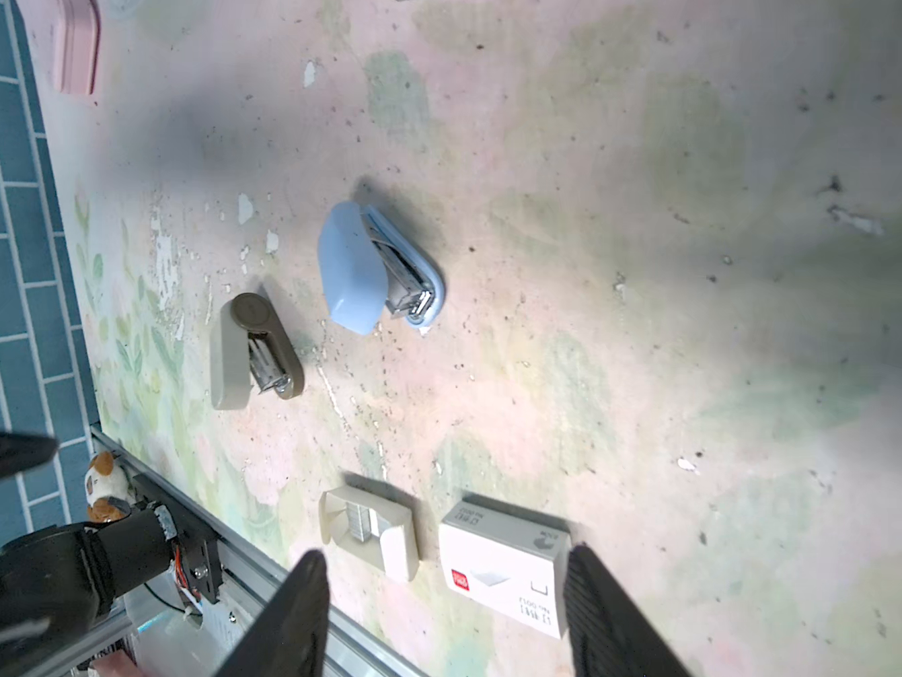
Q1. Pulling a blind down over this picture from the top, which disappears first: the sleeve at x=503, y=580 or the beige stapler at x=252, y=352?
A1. the beige stapler

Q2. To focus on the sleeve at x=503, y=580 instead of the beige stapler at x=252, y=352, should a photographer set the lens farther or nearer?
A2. nearer

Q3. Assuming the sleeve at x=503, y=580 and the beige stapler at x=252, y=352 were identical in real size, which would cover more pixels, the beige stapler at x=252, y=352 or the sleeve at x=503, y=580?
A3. the sleeve

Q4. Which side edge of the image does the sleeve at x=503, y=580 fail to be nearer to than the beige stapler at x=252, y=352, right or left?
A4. left

